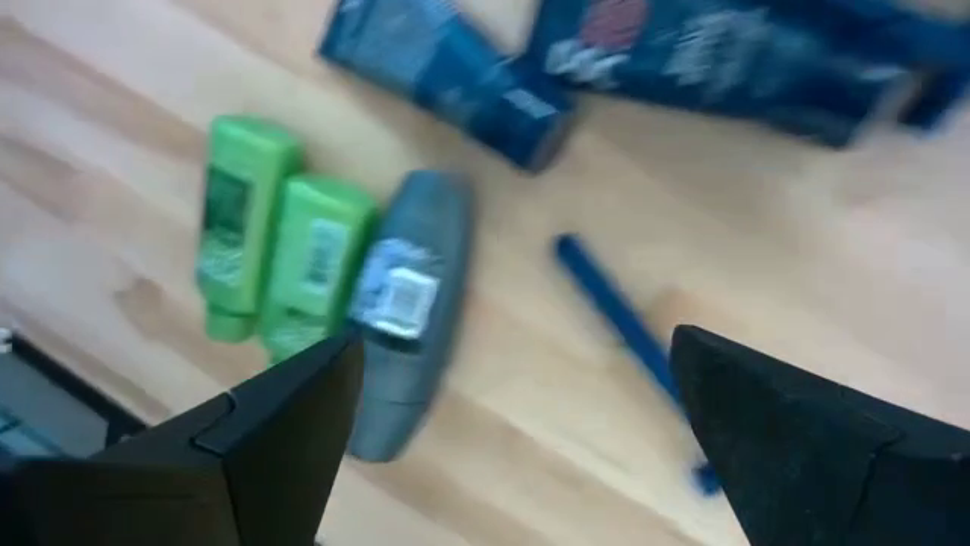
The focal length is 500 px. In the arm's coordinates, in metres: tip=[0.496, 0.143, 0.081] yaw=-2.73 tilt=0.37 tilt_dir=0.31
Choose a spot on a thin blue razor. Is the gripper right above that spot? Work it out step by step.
Thin blue razor: pixel (640, 338)
Going straight down, the gripper lands at: (589, 260)
Offset right in the picture ≈ 0.020 m
Offset up in the picture ≈ -0.026 m
Picture right, in the arm's axes = (cos(yaw), sin(yaw)) = (cos(-2.73), sin(-2.73)) = (-0.916, -0.400)
Picture up, in the arm's axes = (-sin(yaw), cos(yaw)) = (0.400, -0.916)
Move = offset right * picture right + offset up * picture up = 0.020 * (-0.916, -0.400) + (-0.026) * (0.400, -0.916) = (-0.029, 0.016) m
New position = tip + move = (0.496, 0.143) + (-0.029, 0.016) = (0.467, 0.159) m
Distance to move = sqrt((-0.029)^2 + 0.016^2) = 0.033 m
Lined up (within 0.02 m)? 0.033 >= 0.02, so no
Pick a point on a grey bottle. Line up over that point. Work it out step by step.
Grey bottle: pixel (397, 329)
Going straight down, the gripper lands at: (589, 260)
Offset right in the picture ≈ -0.064 m
Offset up in the picture ≈ -0.026 m
Picture right, in the arm's axes = (cos(yaw), sin(yaw)) = (cos(-2.73), sin(-2.73)) = (-0.916, -0.400)
Picture up, in the arm's axes = (-sin(yaw), cos(yaw)) = (0.400, -0.916)
Move = offset right * picture right + offset up * picture up = -0.064 * (-0.916, -0.400) + (-0.026) * (0.400, -0.916) = (0.048, 0.049) m
New position = tip + move = (0.496, 0.143) + (0.048, 0.049) = (0.544, 0.192) m
Distance to move = sqrt(0.048^2 + 0.049^2) = 0.069 m
Already lined up (within 0.02 m)? 0.069 >= 0.02, so no
